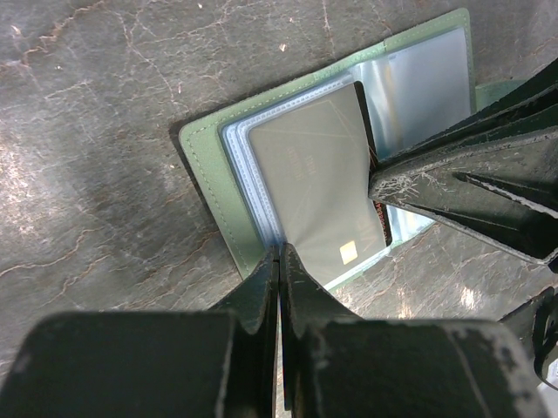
> Tell me the distance from the viewpoint to the spot at (489, 200). (Unit: inches)
~5.8 inches
> The spot at (94, 91) and the spot at (270, 225): which is further from the camera?
the spot at (270, 225)
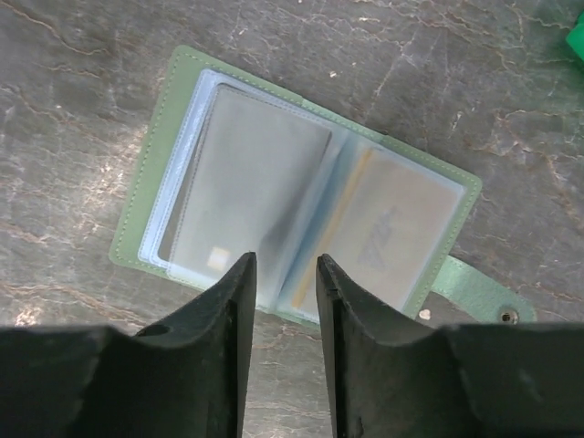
> Tell me the distance from the viewpoint to the spot at (317, 316). (Unit: inches)
~7.5 inches
> The spot at (21, 55) and the spot at (345, 303): which is further from the camera?
the spot at (21, 55)
